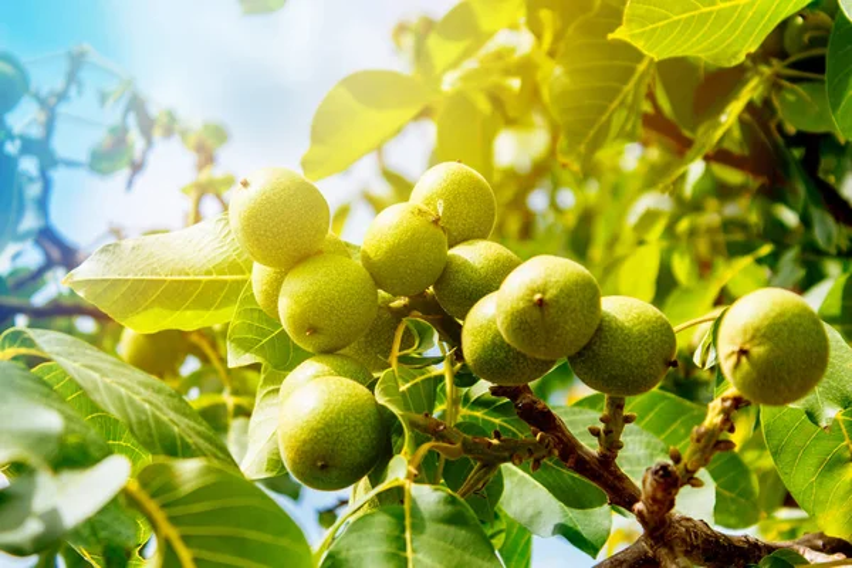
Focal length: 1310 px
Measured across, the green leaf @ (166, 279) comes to 4.3 cm.
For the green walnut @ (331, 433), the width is 4.4 cm.
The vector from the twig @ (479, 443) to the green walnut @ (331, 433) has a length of 6.5 cm.
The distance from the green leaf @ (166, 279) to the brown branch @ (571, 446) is 20.2 cm.
